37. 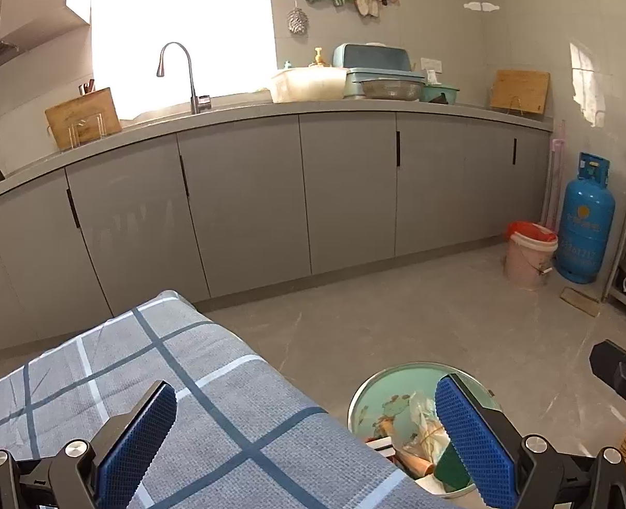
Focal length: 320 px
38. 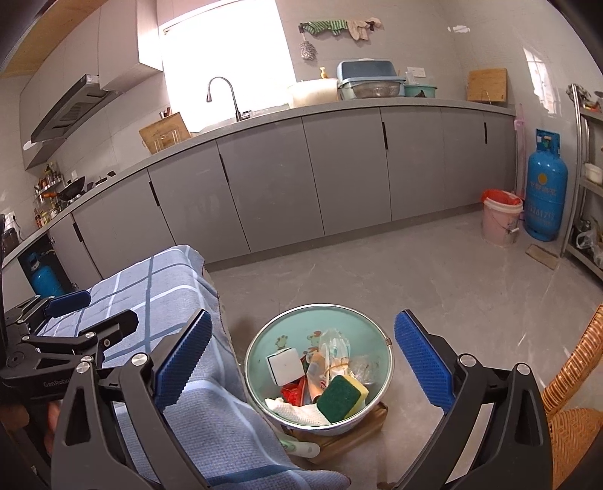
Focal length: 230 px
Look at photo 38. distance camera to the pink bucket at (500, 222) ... 89cm.
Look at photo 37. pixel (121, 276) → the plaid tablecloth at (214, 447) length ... 105cm.
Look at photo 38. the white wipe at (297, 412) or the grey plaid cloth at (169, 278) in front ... The white wipe.
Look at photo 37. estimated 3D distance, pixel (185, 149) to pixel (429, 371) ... 97cm.
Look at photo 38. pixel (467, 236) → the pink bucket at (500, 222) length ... 24cm.
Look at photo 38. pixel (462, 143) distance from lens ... 107cm.
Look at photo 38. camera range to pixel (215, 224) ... 119cm.
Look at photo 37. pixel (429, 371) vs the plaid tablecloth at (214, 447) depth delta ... 20cm.
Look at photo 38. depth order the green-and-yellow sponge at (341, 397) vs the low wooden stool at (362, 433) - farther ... The low wooden stool.
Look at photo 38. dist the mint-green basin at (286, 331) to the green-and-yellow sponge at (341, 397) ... 16cm.
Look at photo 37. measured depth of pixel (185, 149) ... 98cm.
